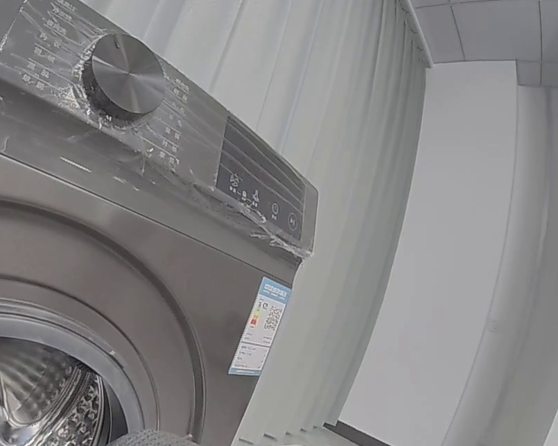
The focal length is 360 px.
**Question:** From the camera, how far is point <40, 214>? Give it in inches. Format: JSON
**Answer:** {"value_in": 7.6}

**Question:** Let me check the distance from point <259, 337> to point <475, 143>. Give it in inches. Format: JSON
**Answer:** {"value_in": 106.7}

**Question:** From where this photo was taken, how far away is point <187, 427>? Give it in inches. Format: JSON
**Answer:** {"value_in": 13.1}

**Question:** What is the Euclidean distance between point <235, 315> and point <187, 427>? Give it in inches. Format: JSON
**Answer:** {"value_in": 5.2}

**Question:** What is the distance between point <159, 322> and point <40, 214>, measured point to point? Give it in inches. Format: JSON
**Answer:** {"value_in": 5.5}

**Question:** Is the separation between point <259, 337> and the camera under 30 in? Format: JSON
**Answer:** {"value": true}

